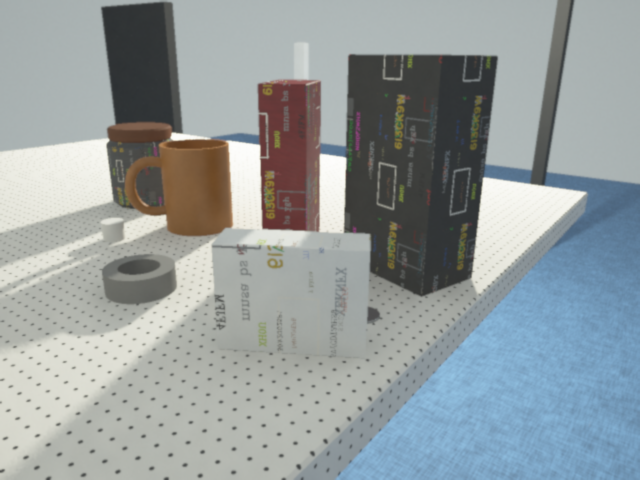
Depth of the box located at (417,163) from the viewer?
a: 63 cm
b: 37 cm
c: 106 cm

b

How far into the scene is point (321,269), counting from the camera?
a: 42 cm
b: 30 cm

b

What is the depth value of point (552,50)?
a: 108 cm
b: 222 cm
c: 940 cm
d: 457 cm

b

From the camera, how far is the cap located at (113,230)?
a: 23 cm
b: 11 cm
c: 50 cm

c

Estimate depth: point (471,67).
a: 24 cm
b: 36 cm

b

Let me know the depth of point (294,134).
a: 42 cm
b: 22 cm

a

